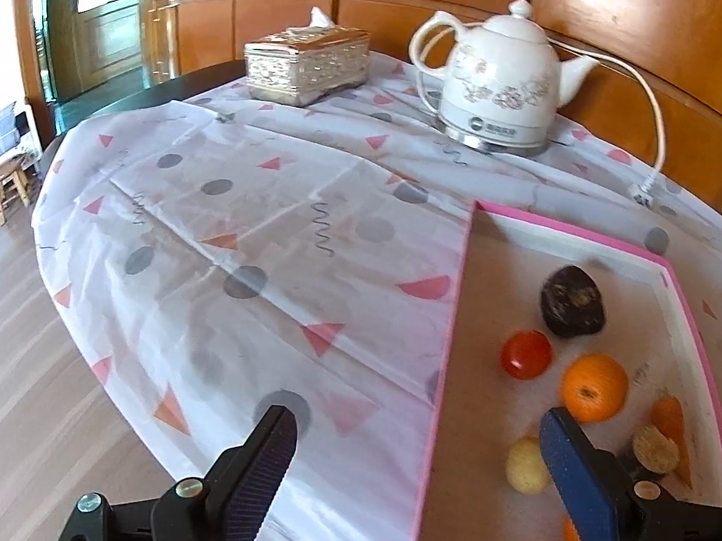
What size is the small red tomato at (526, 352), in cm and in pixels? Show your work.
Actual span ≈ 2.8 cm
Edge pixels: (526, 330), (526, 379)
Apparent span = 379 - 330 = 49 px
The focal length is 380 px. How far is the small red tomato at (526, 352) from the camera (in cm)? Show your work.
Depth = focal length * actual span / apparent span = 380 * 2.8 / 49 = 21.7 cm
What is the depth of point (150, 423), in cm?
18.5
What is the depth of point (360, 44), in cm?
48.4
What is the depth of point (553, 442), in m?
0.09
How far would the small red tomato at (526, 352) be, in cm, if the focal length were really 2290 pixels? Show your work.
Depth = focal length * actual span / apparent span = 2290 * 2.8 / 49 = 130.9 cm
